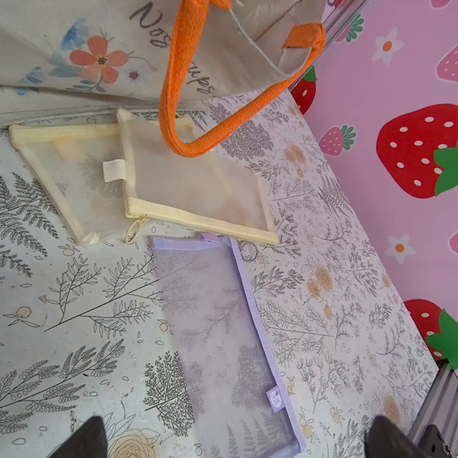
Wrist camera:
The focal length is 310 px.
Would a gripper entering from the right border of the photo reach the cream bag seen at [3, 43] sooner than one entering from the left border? no
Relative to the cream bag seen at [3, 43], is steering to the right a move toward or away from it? away from
